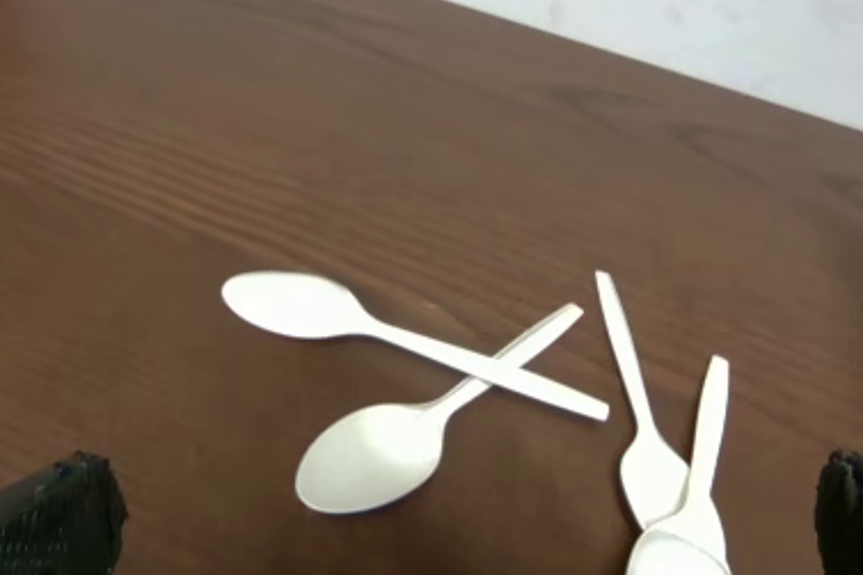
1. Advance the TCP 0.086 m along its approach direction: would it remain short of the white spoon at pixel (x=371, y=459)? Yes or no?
Yes
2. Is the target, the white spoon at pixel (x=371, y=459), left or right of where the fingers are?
left
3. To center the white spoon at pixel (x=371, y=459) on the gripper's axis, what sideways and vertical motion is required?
Left 0.030 m / down 0.112 m
